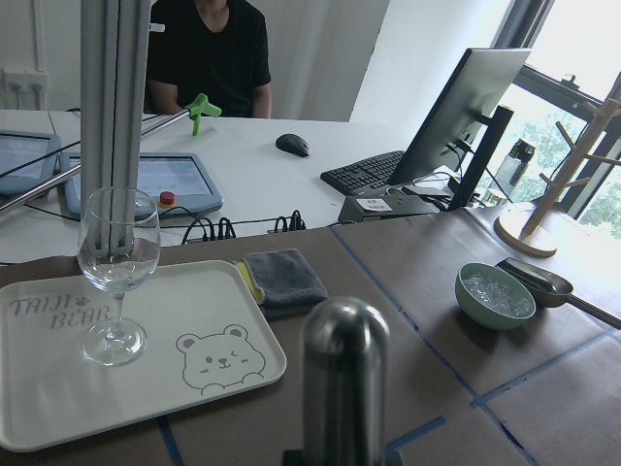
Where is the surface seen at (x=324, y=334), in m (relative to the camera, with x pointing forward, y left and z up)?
(0.116, -0.003, -0.025)

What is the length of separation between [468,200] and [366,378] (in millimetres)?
1155

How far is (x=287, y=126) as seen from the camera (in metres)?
1.50

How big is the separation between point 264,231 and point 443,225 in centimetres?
39.9

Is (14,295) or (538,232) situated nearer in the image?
(14,295)

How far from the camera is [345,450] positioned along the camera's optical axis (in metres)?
0.12

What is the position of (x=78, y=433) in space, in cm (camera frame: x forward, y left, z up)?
(42.6, 22.1, -18.7)

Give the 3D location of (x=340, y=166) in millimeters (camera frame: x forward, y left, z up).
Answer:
(1366, -88, 209)

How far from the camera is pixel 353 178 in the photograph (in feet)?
4.21

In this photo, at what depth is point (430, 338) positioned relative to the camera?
691 millimetres

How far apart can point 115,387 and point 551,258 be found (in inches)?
36.95

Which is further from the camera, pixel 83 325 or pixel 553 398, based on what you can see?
pixel 553 398

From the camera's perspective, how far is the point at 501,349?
0.72 m

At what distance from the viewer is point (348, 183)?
1246 mm

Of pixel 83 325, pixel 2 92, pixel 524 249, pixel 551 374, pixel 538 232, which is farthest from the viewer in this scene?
pixel 2 92

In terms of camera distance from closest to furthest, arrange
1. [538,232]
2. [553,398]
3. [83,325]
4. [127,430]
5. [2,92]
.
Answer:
[127,430]
[83,325]
[553,398]
[538,232]
[2,92]

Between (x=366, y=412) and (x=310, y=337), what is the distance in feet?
0.08

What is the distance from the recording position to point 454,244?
0.95 metres

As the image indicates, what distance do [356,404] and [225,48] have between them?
5.548 ft

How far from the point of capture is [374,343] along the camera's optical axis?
0.380ft

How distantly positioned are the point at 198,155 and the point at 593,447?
0.96m

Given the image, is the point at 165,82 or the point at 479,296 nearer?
the point at 479,296

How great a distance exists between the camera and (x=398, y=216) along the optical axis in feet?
3.52
